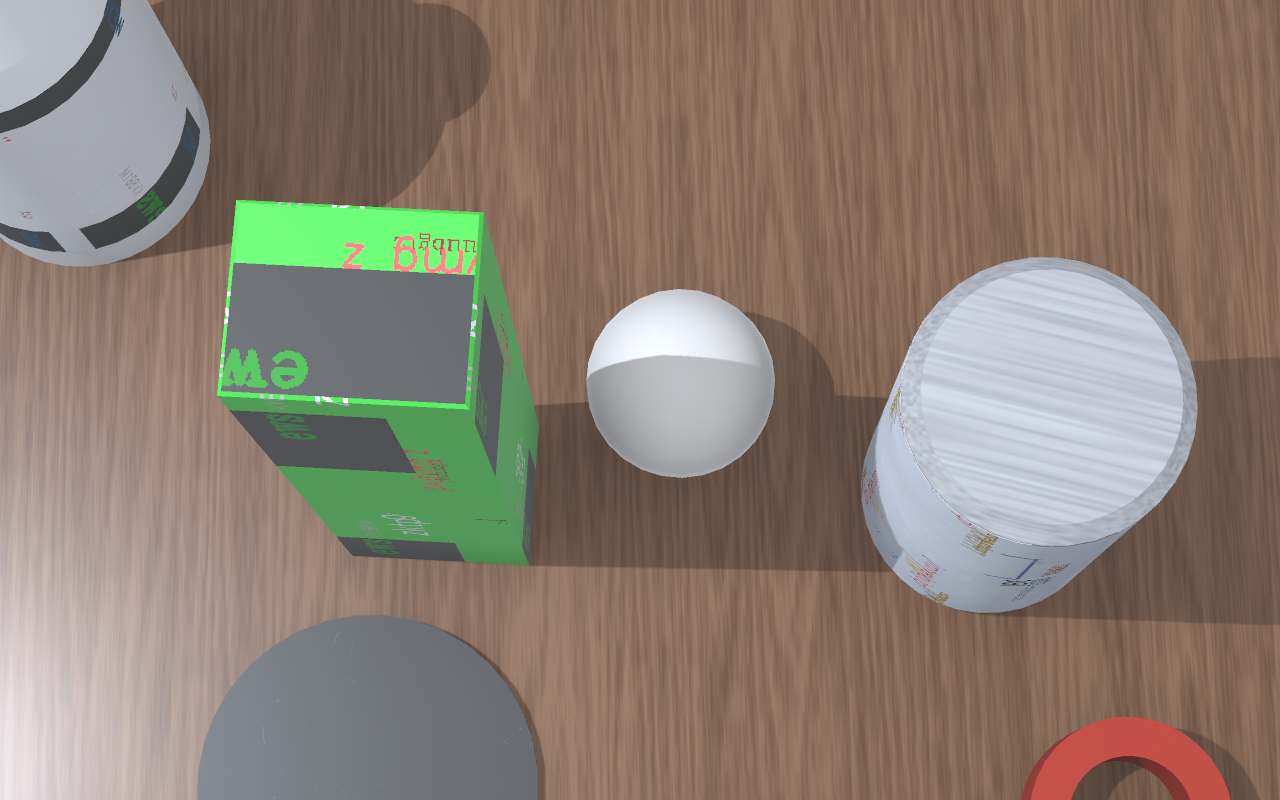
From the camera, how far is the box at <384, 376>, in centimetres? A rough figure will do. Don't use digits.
Forty-five centimetres
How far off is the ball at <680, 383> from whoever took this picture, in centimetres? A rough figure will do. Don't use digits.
Sixty-one centimetres
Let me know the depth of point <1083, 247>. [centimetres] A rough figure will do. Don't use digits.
Sixty-six centimetres
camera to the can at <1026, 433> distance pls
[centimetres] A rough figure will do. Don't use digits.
Fifty-three centimetres
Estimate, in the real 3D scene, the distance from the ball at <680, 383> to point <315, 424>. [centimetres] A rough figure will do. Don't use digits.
Fifteen centimetres
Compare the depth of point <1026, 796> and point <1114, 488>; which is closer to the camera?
Point <1114, 488>
